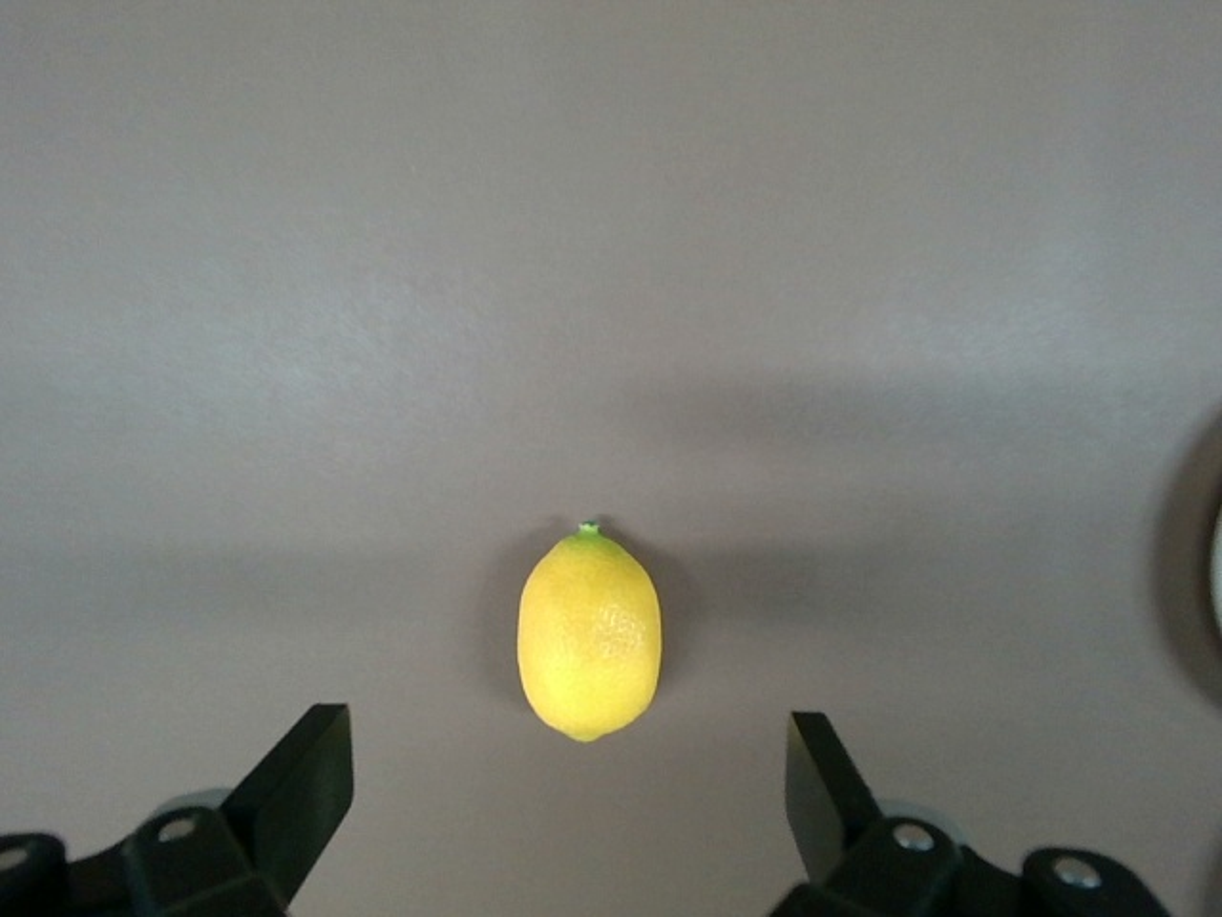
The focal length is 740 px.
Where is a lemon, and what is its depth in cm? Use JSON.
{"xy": [589, 633], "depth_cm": 29.5}
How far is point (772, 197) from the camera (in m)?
0.34
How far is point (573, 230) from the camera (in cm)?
33.2
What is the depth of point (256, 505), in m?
0.34
